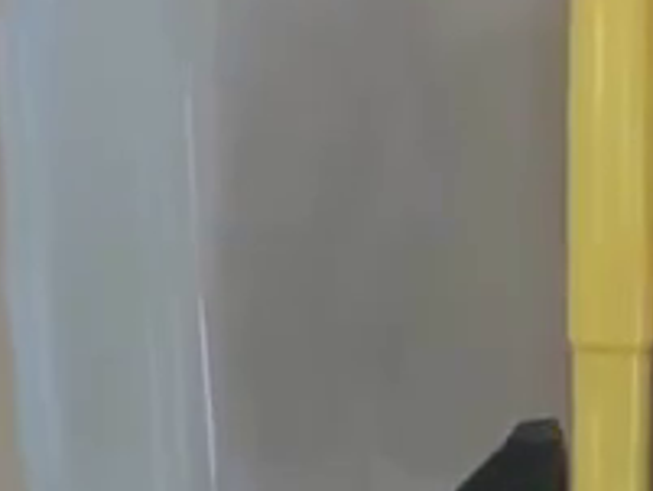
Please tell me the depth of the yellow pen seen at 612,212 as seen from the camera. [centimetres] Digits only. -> 12.3
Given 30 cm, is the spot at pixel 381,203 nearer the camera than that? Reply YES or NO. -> YES
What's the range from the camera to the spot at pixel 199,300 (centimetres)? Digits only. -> 14.0
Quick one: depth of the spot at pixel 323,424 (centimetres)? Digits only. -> 13.9
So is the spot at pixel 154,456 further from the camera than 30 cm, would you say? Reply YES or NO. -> NO
